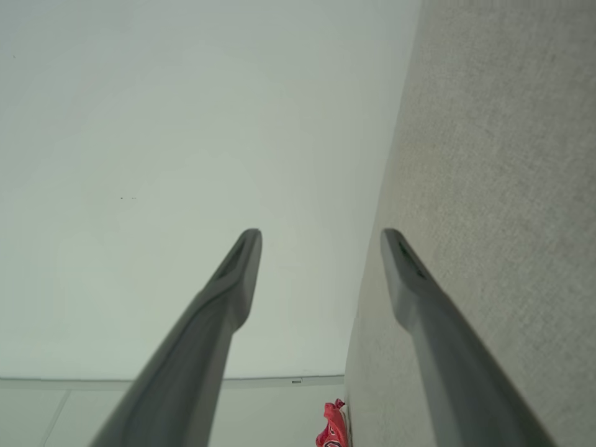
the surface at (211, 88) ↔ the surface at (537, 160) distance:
548 millimetres
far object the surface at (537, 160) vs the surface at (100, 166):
The surface at (100, 166)
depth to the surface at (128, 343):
916 millimetres
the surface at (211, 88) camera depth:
557 millimetres
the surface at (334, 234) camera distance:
733 millimetres
